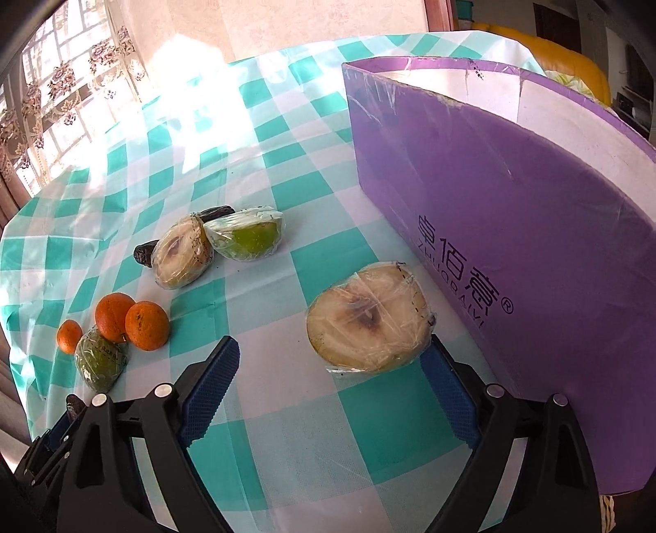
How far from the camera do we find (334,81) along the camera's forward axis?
15.04 inches

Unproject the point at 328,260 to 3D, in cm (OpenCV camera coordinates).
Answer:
(-0.1, -0.8, 18.3)

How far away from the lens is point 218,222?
0.574 feet

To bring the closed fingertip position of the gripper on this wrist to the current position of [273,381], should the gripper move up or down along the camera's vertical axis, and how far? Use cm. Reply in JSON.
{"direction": "down", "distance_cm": 2.6}

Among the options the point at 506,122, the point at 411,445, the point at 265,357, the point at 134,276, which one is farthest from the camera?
the point at 134,276

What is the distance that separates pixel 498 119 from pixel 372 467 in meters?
0.147

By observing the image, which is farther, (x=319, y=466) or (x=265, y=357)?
(x=265, y=357)

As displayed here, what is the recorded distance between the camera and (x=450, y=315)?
13.8 cm

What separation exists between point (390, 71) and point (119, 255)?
15.59 inches

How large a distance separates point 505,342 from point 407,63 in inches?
9.13

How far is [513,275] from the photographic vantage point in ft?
0.232

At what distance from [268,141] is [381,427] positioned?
0.410 meters

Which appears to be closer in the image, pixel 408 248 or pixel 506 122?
pixel 506 122

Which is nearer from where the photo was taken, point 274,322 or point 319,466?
point 319,466

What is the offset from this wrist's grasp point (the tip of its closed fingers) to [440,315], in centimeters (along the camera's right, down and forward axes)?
(6.6, -1.0, 1.1)

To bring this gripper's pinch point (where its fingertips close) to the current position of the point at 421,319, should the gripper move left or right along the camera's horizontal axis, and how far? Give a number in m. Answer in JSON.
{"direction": "right", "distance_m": 0.037}

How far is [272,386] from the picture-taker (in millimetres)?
133

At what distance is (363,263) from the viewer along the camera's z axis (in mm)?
175

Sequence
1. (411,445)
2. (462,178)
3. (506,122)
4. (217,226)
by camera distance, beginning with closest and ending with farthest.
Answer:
(506,122), (462,178), (411,445), (217,226)

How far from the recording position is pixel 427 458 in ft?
0.305

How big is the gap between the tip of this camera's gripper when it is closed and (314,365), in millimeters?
20

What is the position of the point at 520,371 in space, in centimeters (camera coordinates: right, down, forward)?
(8.4, 4.3, 8.1)

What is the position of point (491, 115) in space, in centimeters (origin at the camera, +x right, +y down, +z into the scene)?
(4.3, -4.2, 4.7)

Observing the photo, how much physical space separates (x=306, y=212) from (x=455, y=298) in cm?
15.1

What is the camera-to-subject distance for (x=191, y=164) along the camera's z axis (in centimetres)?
38.5

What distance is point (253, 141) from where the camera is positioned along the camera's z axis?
1.249 feet

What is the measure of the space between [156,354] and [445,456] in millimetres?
206
